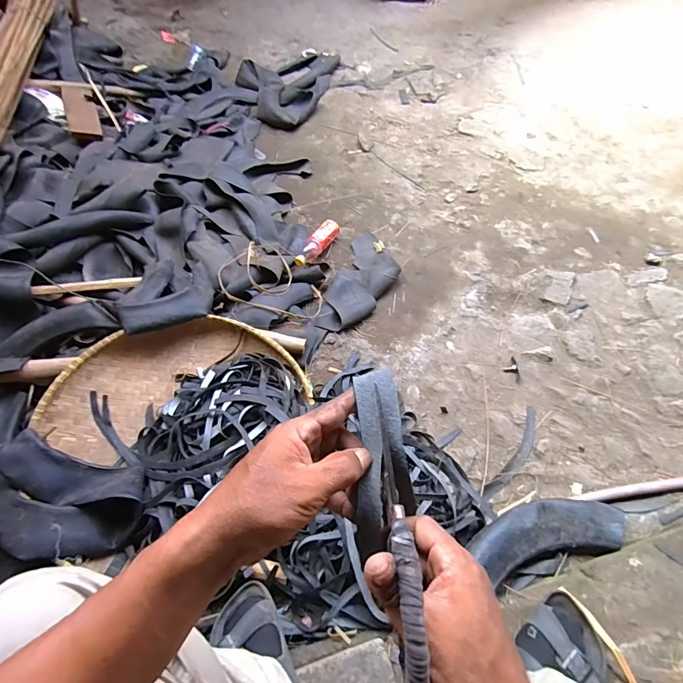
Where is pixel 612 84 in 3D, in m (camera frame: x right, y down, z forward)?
(0.961, -0.912, 1.453)

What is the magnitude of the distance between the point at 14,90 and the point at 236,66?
33.23 inches

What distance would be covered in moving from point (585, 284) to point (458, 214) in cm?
42.5

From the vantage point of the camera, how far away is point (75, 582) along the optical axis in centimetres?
33.8

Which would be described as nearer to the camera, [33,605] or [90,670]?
[90,670]

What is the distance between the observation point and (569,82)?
1495 millimetres

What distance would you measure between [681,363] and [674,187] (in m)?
0.63

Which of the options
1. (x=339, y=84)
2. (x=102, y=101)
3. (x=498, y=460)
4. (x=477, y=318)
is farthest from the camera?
(x=339, y=84)

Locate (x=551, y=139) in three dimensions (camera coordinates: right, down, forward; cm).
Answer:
(70.4, -67.7, 137.3)

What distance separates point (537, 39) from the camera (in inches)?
64.63

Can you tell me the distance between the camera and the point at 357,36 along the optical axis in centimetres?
176.0

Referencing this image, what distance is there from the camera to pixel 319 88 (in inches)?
62.40

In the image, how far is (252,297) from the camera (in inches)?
42.05

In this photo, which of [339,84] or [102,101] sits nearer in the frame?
[102,101]

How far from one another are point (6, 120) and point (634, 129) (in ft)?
6.34

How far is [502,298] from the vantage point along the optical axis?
1081 millimetres

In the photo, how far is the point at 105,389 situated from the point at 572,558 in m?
0.97

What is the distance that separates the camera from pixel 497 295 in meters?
1.09

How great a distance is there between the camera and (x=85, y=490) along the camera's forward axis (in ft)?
2.50

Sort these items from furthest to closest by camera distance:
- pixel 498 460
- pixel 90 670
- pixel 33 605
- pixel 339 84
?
pixel 339 84, pixel 498 460, pixel 33 605, pixel 90 670

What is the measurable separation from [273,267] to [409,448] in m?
0.61

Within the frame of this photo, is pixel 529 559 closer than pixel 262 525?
No

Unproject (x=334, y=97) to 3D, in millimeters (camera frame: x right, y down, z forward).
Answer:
(-26, -932, 1568)
